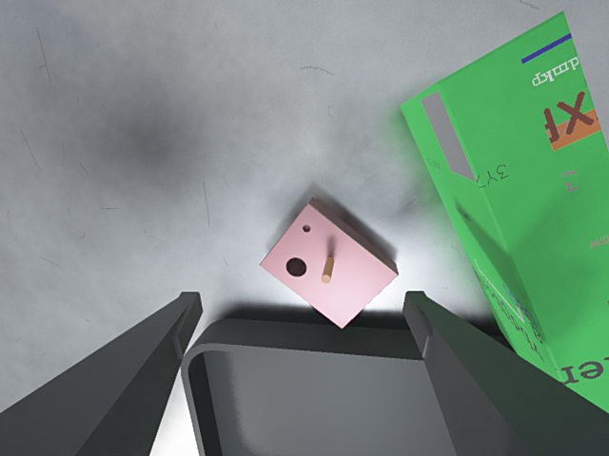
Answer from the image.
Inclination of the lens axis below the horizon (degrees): 69
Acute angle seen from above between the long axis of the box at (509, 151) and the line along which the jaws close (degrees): 61
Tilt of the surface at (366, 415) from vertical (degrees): 90
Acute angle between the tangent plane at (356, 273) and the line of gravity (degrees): 90
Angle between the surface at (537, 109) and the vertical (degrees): 90
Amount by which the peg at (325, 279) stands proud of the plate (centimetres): 2
